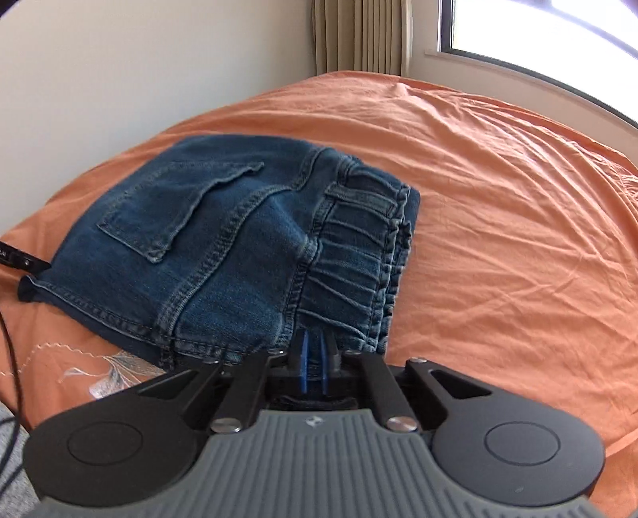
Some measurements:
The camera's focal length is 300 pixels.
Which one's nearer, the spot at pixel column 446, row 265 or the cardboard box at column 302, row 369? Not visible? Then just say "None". None
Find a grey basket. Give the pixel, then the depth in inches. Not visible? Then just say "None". None
